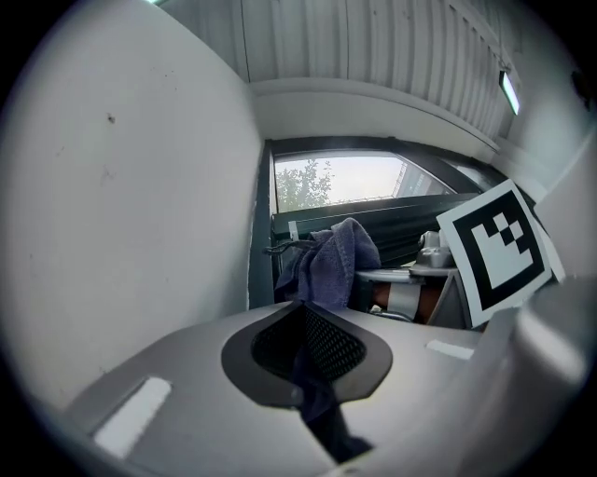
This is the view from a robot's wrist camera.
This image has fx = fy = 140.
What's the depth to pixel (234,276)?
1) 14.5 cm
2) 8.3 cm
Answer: 1
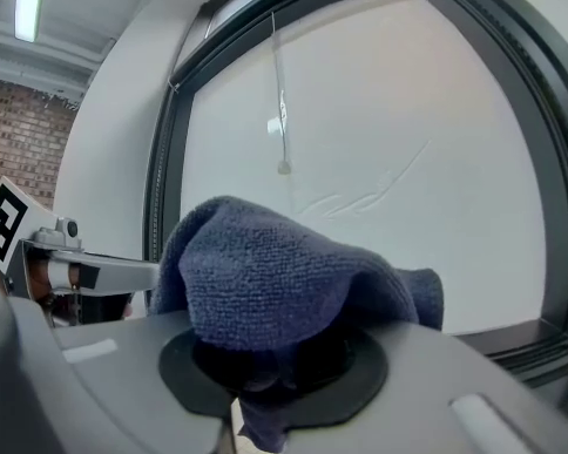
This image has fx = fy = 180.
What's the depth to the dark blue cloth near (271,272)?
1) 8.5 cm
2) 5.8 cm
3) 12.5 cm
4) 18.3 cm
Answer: 2
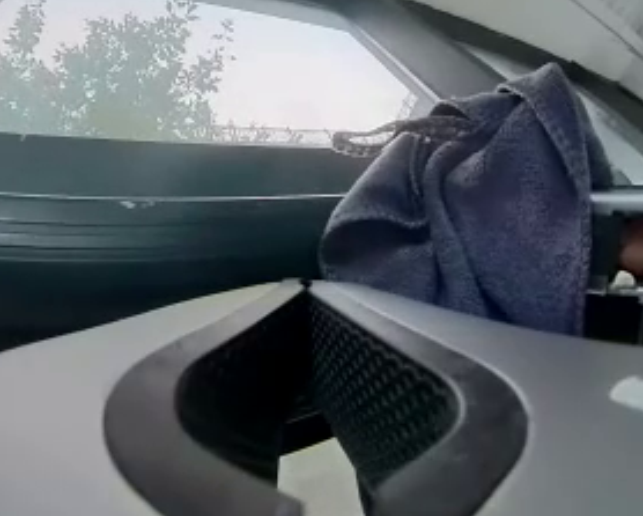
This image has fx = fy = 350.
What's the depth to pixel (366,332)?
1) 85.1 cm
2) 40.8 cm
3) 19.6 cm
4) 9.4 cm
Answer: 4
